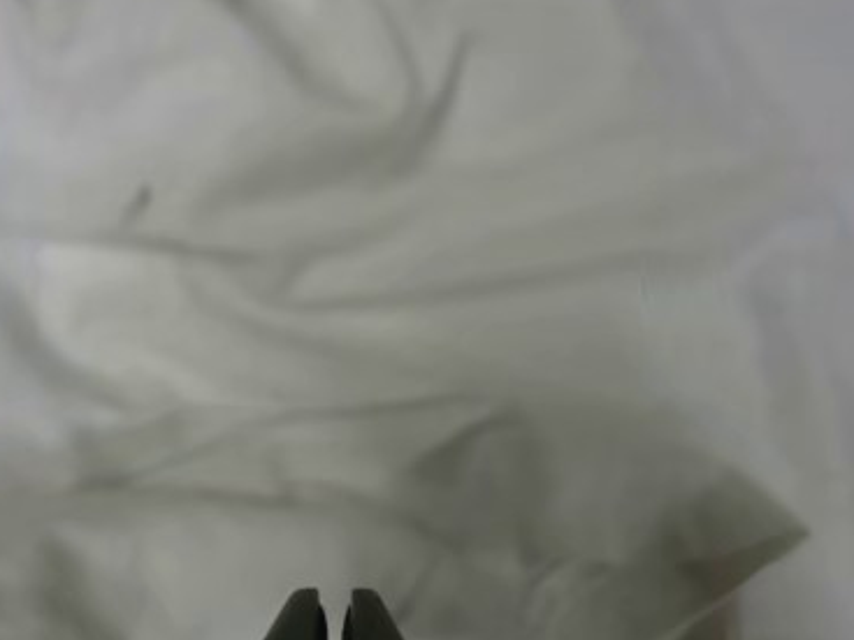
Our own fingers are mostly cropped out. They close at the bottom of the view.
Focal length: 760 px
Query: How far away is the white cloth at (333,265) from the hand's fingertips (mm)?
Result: about 83 mm
